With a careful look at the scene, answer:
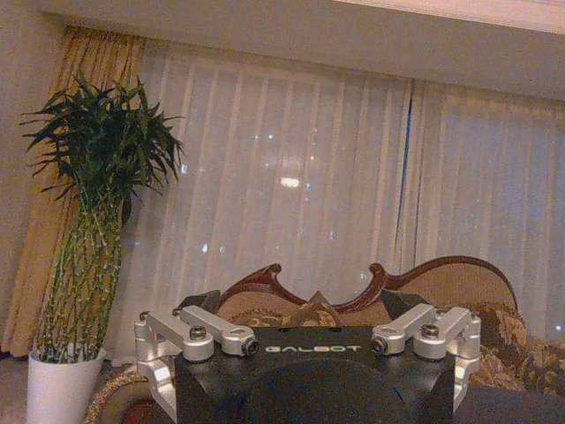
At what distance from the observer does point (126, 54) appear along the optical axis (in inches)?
98.43

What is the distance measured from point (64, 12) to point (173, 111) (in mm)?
886

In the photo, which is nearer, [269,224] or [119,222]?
[119,222]

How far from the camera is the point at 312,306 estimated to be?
1.66 m

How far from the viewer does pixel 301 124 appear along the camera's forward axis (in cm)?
263.3

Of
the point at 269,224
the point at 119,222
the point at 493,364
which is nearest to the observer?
the point at 493,364

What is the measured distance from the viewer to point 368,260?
2.58m

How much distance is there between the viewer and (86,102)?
170.7 centimetres

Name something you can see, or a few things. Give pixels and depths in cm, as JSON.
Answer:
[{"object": "potted plant", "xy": [84, 256], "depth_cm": 172.0}]

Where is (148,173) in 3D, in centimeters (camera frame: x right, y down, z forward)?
(-72.4, -23.1, 186.7)

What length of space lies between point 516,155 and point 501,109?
39.0cm

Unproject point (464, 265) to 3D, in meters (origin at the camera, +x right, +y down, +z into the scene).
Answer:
(1.022, 0.276, 1.951)

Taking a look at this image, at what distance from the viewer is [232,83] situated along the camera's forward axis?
2.65 meters

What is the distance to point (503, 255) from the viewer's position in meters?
2.62

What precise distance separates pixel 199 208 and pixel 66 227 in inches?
34.66

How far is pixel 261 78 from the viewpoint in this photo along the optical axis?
2657mm

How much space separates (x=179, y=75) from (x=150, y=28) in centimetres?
37.6

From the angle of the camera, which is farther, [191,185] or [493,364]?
[191,185]
